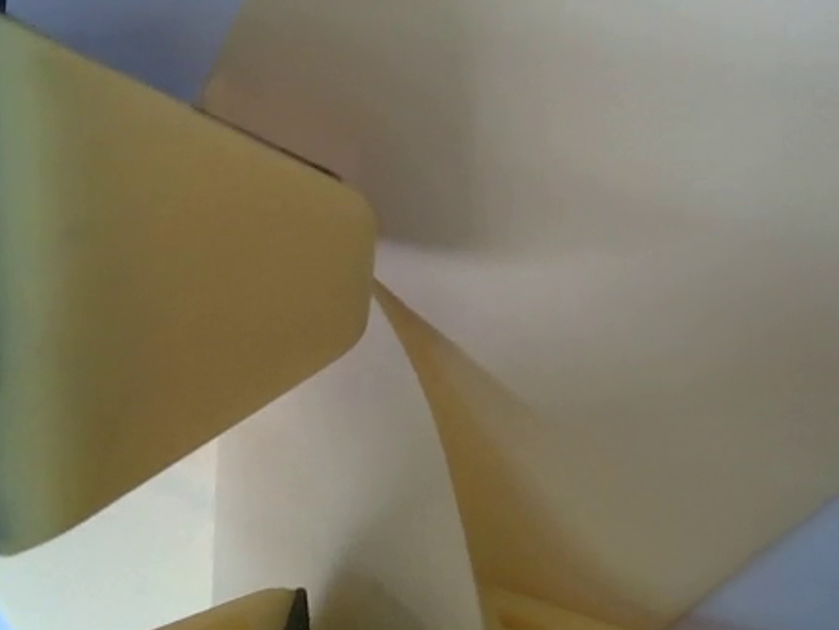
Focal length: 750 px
distance from fingertips to the paper located at <662, 170> in centimetres?
6.3

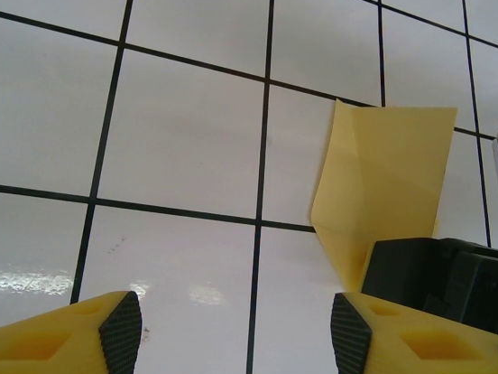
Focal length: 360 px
distance from fingertips to the paper located at <386, 167> in centimetres?
21.2

